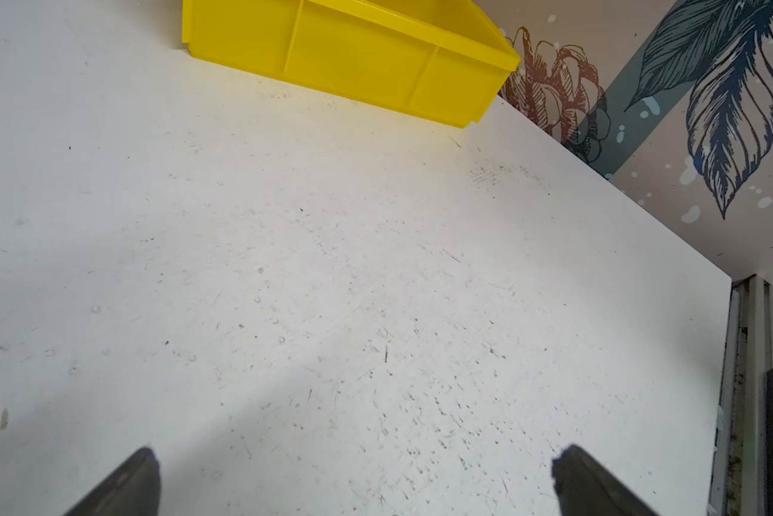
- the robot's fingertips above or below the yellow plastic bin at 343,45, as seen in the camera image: below
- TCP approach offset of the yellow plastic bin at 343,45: 39 cm
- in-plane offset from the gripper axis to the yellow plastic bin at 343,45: left: 1 cm; up: 6 cm
